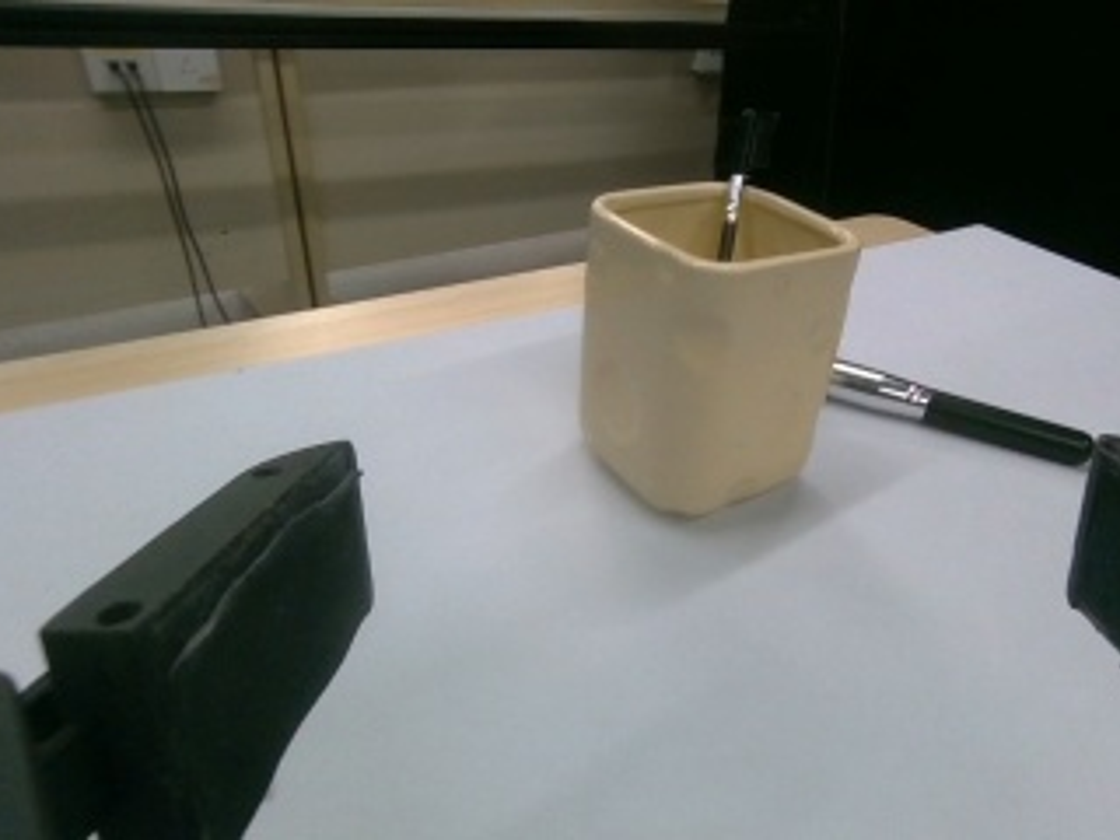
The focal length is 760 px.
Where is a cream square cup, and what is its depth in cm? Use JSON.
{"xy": [715, 344], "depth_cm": 25.1}
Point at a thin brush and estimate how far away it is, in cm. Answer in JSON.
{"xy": [736, 197], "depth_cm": 30.9}
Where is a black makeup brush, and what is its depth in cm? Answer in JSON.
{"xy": [957, 411], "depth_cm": 36.7}
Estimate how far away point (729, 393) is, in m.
0.264
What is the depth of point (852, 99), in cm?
139.6
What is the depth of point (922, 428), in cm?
37.6
